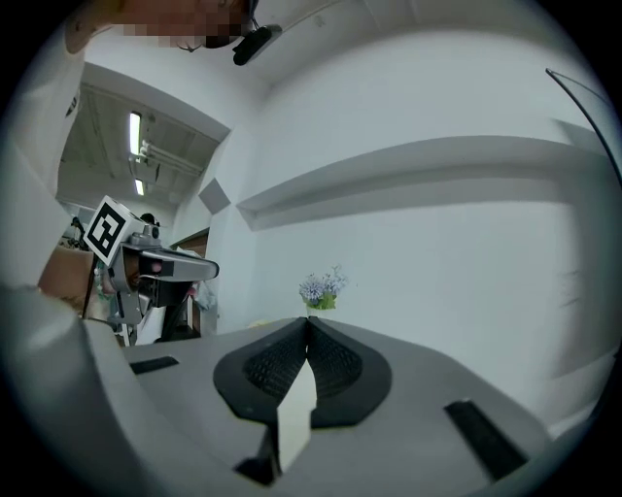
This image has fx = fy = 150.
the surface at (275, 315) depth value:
744 millimetres
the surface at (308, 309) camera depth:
369 millimetres
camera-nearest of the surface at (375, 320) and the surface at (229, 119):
The surface at (375, 320)
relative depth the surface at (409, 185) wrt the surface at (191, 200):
-1742 millimetres
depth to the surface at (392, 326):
439 millimetres
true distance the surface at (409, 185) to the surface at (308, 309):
562 millimetres
